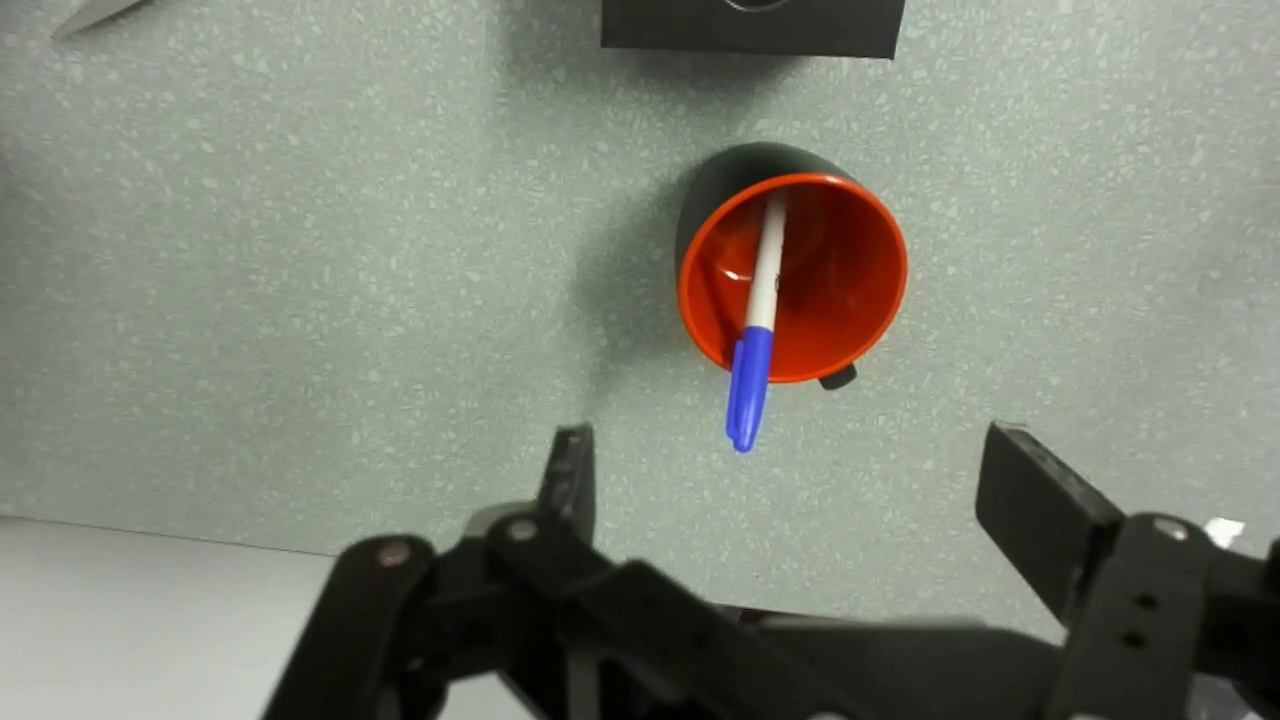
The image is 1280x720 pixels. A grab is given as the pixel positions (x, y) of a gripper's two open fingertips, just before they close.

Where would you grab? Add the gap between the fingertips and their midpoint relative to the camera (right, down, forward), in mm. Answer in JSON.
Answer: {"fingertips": [[694, 367], [885, 373]], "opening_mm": 80, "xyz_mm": [61, 3, 303]}

